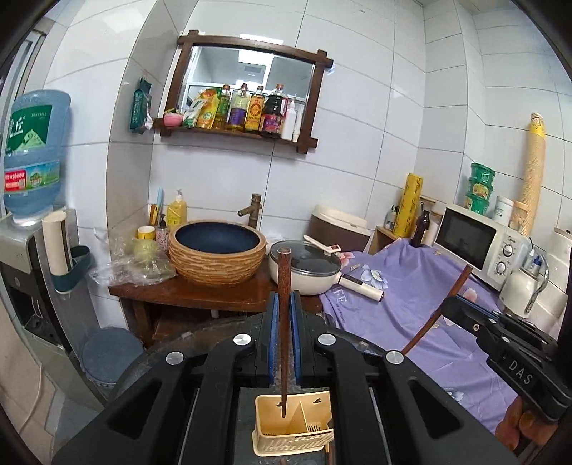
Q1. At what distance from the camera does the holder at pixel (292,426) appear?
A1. 27.7 centimetres or so.

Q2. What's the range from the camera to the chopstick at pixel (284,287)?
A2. About 11.6 centimetres.

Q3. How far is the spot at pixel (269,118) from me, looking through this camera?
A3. I'd say 81.2 centimetres.

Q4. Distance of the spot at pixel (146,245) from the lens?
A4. Maybe 71.3 centimetres.

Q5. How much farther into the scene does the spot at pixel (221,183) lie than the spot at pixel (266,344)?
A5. Close to 91.4 centimetres.

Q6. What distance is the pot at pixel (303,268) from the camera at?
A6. Approximately 75.0 centimetres.

